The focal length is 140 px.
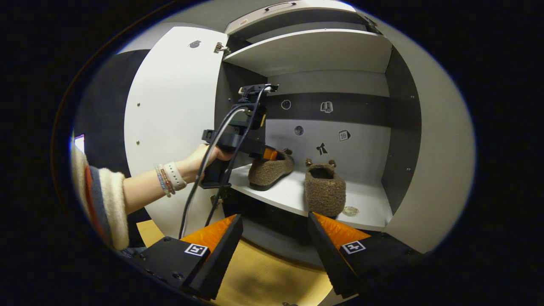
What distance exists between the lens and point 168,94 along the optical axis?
0.226 m

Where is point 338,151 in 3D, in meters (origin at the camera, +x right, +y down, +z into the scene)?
(0.234, -0.021, 0.445)

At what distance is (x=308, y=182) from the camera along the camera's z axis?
22.5cm

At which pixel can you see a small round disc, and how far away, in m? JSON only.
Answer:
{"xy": [350, 210], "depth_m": 0.228}

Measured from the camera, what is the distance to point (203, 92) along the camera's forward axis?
0.311m

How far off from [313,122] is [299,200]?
332 millimetres

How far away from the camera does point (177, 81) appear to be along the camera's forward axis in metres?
0.233

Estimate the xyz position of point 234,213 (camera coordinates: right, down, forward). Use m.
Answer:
(-0.147, 0.247, 0.467)

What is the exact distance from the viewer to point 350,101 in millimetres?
380

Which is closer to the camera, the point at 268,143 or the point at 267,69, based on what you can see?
the point at 267,69

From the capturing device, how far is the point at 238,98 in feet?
1.440

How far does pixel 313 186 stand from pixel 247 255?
411mm

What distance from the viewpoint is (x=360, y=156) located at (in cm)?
40.2

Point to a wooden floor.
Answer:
[263,284]

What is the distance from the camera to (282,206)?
0.886ft

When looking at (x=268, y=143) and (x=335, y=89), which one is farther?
(x=268, y=143)

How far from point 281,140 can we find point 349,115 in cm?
29.7

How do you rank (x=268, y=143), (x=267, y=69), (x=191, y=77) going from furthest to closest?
(x=268, y=143), (x=267, y=69), (x=191, y=77)

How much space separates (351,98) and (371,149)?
210 millimetres
